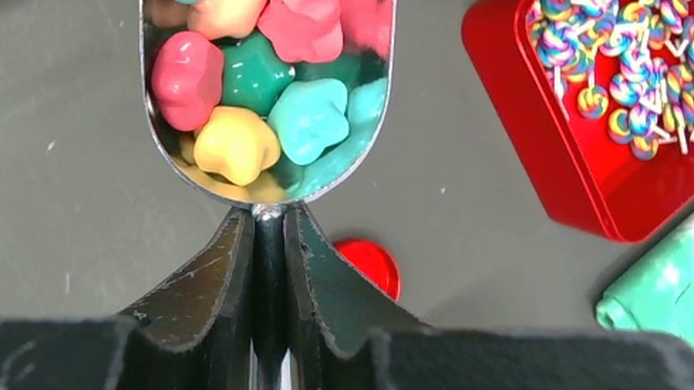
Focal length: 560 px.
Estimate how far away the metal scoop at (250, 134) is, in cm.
13.2
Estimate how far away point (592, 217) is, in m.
0.365
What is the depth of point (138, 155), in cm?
31.9
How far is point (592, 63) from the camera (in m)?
0.397
